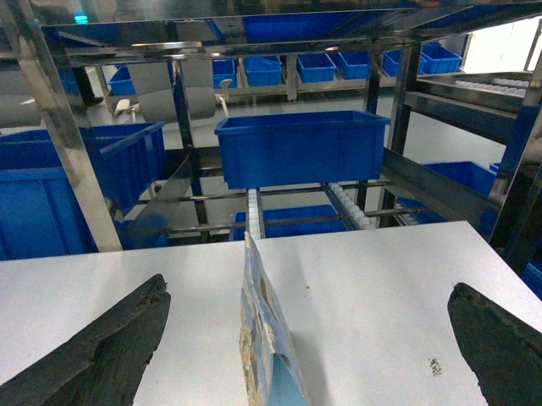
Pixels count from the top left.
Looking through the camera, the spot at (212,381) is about 13.7 inches away.
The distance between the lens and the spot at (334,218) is 37.1 inches.
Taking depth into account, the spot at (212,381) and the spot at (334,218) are 25.6 inches apart.
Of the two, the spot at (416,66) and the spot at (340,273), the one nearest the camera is the spot at (340,273).
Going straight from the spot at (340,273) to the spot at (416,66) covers 33.6 inches.
